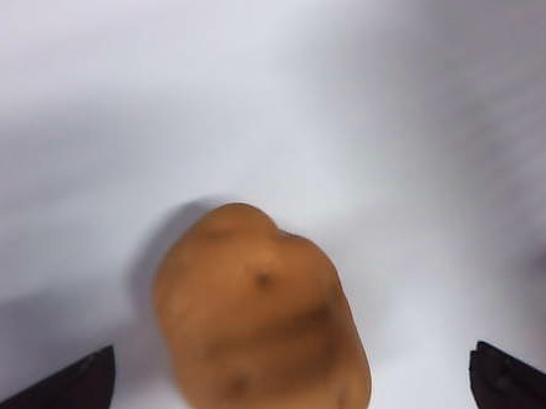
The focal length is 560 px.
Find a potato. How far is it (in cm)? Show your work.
Pixel: (263, 330)
Opposite edges: (170, 362), (347, 303)
Span in pixels = sqrt((347 - 170)^2 + (362 - 303)^2) = 187 px
Real span ≈ 6.9 cm
Depth = focal length * real span / span in pixels = 560 * 6.9 / 187 = 20.7 cm
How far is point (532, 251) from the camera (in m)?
0.292
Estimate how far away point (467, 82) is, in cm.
31.0
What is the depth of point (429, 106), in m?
0.302
